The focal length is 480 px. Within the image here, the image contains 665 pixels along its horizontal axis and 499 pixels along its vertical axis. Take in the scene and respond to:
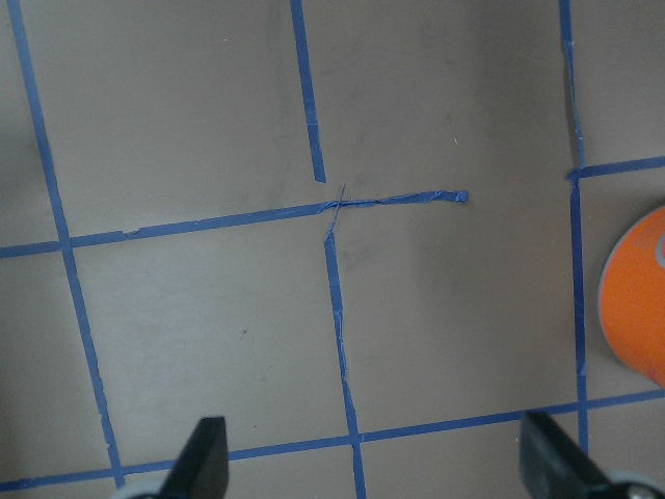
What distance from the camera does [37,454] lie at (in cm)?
48.2

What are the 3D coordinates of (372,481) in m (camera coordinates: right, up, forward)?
(0.035, -0.246, 0.502)

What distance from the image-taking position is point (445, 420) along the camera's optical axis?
0.49m

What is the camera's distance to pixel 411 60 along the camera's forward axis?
430mm

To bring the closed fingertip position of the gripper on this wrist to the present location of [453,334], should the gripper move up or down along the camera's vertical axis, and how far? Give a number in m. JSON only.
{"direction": "down", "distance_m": 0.027}

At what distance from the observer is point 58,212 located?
0.44m

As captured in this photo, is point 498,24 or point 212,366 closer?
point 498,24

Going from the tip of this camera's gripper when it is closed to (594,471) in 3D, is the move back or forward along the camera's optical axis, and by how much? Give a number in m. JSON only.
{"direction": "back", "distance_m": 0.048}

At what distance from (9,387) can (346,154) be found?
0.40 metres

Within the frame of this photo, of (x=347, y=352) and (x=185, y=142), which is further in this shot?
(x=347, y=352)

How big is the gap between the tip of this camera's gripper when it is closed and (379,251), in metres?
0.31

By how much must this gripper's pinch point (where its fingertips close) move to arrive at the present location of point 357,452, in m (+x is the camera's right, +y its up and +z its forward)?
(0.009, -0.153, 0.336)

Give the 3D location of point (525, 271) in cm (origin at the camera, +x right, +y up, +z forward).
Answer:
(18.2, -2.5, 46.8)

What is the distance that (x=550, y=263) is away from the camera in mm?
467

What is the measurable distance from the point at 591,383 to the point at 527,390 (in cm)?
6.7

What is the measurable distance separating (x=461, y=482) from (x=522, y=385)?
0.405 feet

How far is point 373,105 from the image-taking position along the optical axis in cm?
43.6

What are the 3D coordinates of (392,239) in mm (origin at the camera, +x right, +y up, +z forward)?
(51, 6, 458)

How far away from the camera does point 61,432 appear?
18.85 inches

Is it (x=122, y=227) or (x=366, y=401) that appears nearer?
(x=122, y=227)

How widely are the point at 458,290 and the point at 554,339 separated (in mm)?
112

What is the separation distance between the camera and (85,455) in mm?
484

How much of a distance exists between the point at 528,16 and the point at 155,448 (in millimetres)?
546

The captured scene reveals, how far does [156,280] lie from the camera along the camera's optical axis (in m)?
0.46

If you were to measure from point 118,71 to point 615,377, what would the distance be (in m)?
0.56
